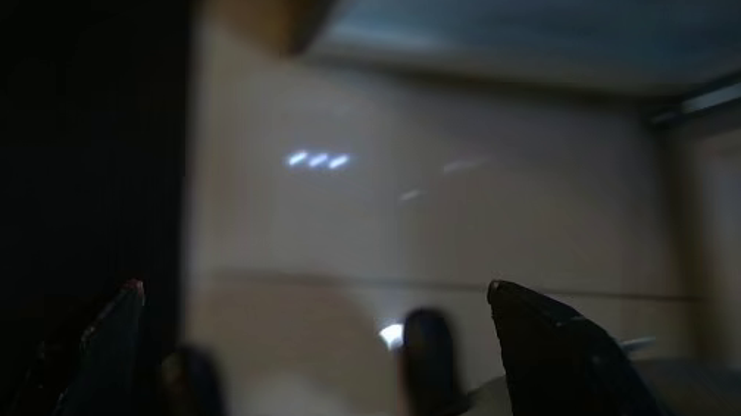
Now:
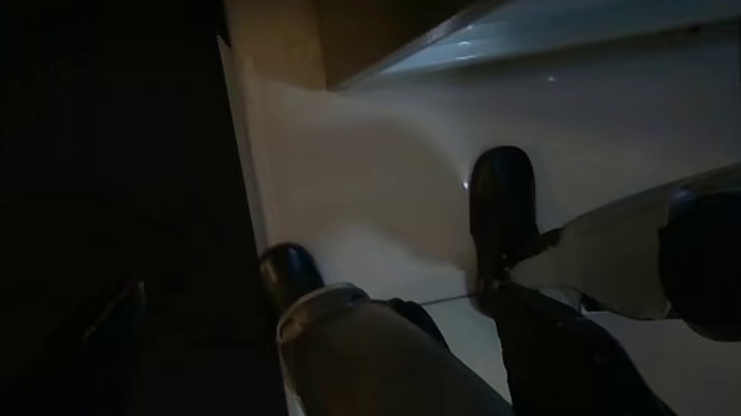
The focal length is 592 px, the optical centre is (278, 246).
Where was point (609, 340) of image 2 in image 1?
on the gripper
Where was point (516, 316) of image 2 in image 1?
on the gripper
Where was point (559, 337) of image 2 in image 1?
on the gripper
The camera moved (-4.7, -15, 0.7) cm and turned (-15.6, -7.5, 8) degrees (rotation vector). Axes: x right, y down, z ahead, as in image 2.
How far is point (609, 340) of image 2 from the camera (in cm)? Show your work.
Same point in image 1: it moves with the camera, so can't triangulate
Depth by eye ≈ 8.3 cm
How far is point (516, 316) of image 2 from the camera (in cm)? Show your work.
Same point in image 1: it moves with the camera, so can't triangulate
Depth by eye ≈ 9.8 cm
